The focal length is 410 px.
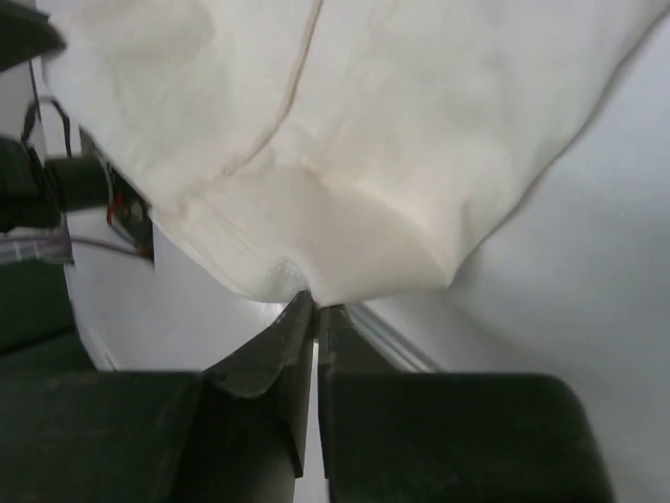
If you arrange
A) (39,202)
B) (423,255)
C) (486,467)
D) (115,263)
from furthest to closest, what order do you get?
1. (115,263)
2. (39,202)
3. (423,255)
4. (486,467)

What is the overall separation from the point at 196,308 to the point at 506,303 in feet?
1.09

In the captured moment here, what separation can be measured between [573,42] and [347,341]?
118mm

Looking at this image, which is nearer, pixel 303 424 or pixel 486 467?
pixel 486 467

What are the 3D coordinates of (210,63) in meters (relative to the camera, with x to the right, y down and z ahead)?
(-0.076, -0.118, 0.248)

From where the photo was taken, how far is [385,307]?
226 millimetres

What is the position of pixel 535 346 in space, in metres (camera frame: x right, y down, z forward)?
(0.083, 0.037, 0.169)

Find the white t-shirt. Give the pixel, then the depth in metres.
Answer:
(345,157), 0.202 metres

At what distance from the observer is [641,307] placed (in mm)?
138

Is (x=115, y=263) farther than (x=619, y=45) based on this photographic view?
Yes

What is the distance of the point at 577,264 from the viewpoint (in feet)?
0.49

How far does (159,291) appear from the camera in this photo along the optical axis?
49.3 cm

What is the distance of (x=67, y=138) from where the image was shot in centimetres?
57.8

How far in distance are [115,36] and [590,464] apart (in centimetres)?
30.4

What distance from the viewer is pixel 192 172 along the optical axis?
0.26 metres

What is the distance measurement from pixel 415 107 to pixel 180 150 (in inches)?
6.45

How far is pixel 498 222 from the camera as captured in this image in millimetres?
161

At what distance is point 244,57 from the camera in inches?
9.24
